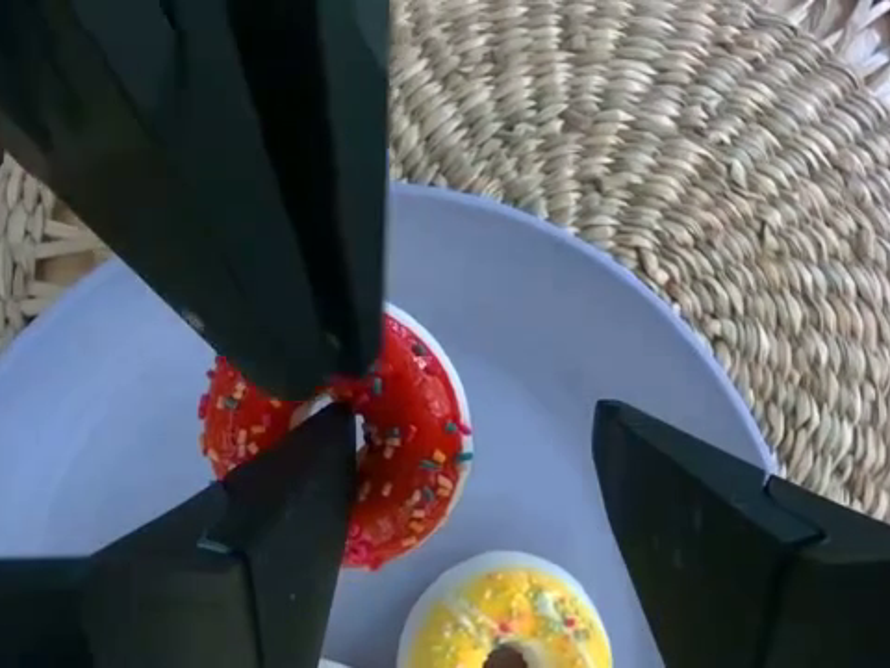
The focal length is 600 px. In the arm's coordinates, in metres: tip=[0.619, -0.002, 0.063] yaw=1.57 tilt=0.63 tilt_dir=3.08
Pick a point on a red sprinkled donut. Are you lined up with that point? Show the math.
Red sprinkled donut: at (405, 455)
Spot straight below the gripper: (488, 432)
Gap right in the picture ~ -0.015 m
Gap up in the picture ~ -0.005 m
Picture right, in the arm's axes = (cos(yaw), sin(yaw)) = (cos(1.57), sin(1.57)) = (0.001, 1.000)
Picture up, in the arm's axes = (-sin(yaw), cos(yaw)) = (-1.000, 0.001)
Move = gap right * picture right + gap up * picture up = -0.015 * (0.001, 1.000) + (-0.005) * (-1.000, 0.001) = (0.005, -0.015) m
Goal = tip + move = (0.619, -0.002) + (0.005, -0.015) = (0.624, -0.017) m
Length of the move = sqrt(0.005**2 + (-0.015)**2) = 0.016 m
Lined up (within 0.02 m)? 0.016 < 0.02, so yes
